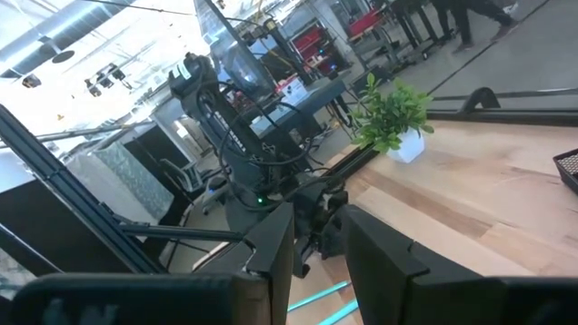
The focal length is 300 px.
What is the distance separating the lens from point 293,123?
1.17 m

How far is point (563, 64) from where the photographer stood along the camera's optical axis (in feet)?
6.84

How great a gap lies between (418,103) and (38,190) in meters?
3.68

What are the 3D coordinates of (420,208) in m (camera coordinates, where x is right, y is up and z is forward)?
(0.207, -0.072, 0.464)

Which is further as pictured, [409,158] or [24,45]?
[24,45]

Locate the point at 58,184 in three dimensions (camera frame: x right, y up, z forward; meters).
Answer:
(-0.462, -0.045, 0.591)

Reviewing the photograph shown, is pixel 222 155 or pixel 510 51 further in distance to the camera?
pixel 510 51

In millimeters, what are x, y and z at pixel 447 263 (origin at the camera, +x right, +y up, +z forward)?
(34, -22, 63)

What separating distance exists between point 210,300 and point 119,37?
4.52 meters

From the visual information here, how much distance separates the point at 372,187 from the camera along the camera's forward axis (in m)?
0.61

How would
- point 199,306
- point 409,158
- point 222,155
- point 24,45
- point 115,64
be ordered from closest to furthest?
1. point 199,306
2. point 222,155
3. point 409,158
4. point 24,45
5. point 115,64

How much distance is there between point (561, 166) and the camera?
1.101ft

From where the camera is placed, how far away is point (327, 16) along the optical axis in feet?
14.79

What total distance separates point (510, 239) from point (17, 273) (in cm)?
305.0

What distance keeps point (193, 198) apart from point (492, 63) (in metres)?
4.43

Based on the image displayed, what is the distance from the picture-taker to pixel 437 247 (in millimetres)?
382

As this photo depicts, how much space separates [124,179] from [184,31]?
2122 millimetres

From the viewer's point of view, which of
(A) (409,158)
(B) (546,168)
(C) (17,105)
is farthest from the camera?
(C) (17,105)

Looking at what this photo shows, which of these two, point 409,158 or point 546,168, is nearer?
point 546,168

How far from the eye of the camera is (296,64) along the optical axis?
1.62 m

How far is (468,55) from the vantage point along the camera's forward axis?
3.34 meters

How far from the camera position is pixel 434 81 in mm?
3335

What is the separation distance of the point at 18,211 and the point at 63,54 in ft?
5.24
